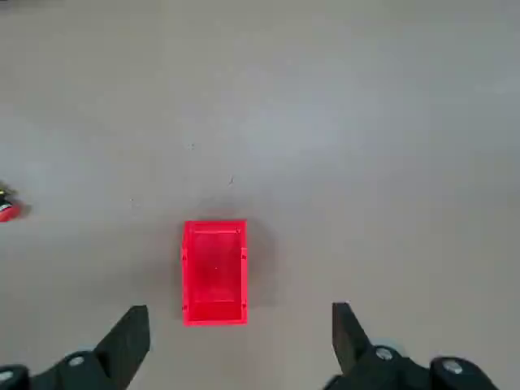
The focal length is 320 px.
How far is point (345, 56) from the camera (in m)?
0.592
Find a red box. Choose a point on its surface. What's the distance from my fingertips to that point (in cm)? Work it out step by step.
Where the fingertips would meet: pixel (243, 306), depth ≈ 15.6 cm
Red box: pixel (214, 253), depth ≈ 60.9 cm
Forward = object depth - fingertip depth = 60.9 - 15.6 = 45.3 cm
Right of the fingertips ≈ -8.2 cm
Down from the fingertips ≈ 5.7 cm
Distance = sqrt(forward^2 + right^2 + down^2) = sqrt(45.3^2 + (-8.2)^2 + 5.7^2) = 46.4 cm
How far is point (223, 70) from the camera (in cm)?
58.4
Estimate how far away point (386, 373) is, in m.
0.088
